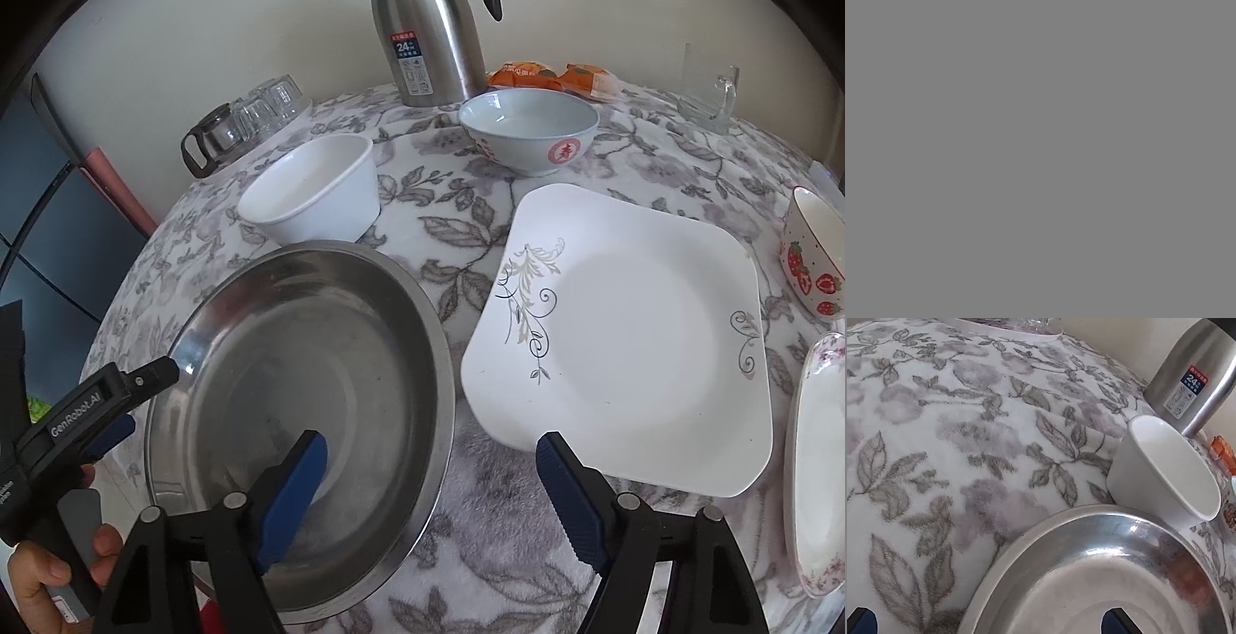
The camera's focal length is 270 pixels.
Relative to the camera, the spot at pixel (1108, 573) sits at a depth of 0.186 m.
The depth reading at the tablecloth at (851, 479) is 0.154 m.
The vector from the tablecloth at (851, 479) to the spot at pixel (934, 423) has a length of 0.087 m.
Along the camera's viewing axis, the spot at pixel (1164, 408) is 0.425 m out.
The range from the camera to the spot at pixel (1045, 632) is 0.140 m.
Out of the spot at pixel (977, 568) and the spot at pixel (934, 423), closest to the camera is the spot at pixel (977, 568).
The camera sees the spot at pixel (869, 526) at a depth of 0.139 m.
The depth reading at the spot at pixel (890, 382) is 0.238 m.
